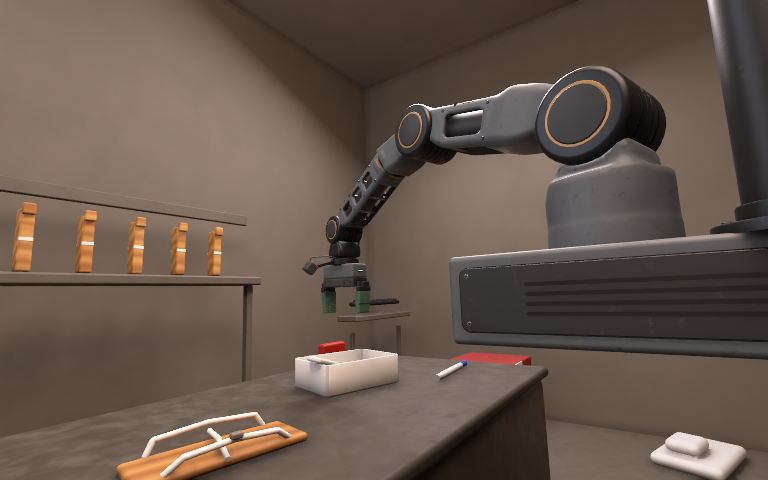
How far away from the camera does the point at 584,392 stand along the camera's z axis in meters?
2.074

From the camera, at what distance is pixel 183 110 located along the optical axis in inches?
75.41

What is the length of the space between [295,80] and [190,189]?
1110 millimetres

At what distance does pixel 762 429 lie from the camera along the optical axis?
167.2cm

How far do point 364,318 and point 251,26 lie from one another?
6.066ft

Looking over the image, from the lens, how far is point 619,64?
6.976 feet

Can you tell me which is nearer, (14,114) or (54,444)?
(54,444)

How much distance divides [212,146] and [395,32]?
1383 mm

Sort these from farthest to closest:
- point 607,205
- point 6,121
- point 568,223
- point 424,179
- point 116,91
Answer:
point 424,179, point 116,91, point 6,121, point 568,223, point 607,205

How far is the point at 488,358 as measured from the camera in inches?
82.72

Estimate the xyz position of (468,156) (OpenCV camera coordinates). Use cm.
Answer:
(56.7, -56.0, 260.0)

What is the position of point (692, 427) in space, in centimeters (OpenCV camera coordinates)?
(143.8, 87.4, 180.6)

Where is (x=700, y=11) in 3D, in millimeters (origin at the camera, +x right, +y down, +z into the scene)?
(1583, -1143, 1938)

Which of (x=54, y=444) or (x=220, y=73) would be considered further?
(x=220, y=73)

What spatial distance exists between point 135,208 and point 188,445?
127.7cm

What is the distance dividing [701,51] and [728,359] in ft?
4.872

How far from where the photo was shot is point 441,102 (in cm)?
276.2

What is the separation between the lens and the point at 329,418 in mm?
661

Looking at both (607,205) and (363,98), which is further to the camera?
(363,98)

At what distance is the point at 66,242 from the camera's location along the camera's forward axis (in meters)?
1.480

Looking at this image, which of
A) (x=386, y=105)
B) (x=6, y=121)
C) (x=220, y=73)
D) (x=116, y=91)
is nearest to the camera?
(x=6, y=121)

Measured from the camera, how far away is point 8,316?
132.7cm

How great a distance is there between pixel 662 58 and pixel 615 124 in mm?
2164
